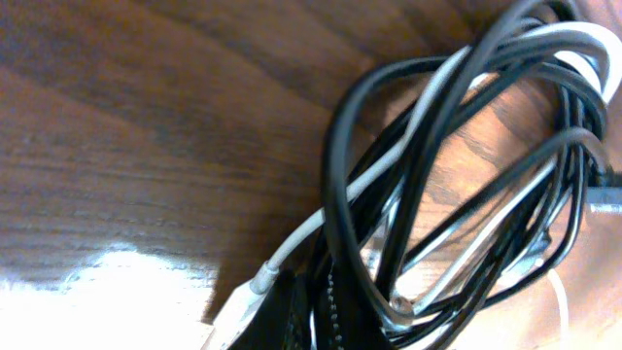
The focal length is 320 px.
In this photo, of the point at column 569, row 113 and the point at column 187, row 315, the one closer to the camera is the point at column 187, row 315.
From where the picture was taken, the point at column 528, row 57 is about 85 mm away.
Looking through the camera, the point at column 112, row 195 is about 61 mm away.
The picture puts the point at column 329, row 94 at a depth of 72 mm.
